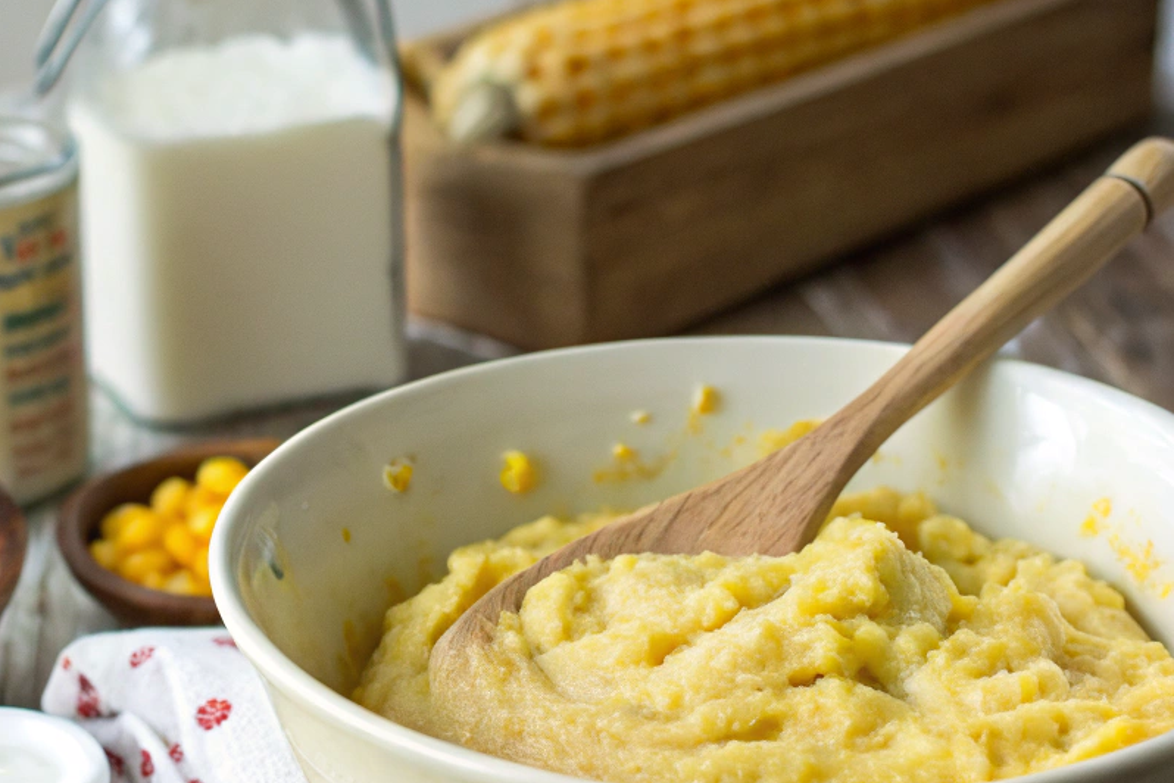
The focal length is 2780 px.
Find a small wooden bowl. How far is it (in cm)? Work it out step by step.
Position in the image: (140, 490)
Edges: (103, 605), (187, 445)
Size in pixels = sqrt((187 - 103)^2 + (605 - 445)^2) = 181 px
Actual size: about 4.4 cm
Distance from the camera = focal length * actual size / size in pixels = 2780 * 4.4 / 181 = 67.6 cm
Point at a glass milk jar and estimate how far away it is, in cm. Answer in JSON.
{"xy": [233, 114], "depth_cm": 76.2}
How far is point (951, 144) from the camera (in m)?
0.89
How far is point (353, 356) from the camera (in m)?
0.80
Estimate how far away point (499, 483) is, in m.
0.63
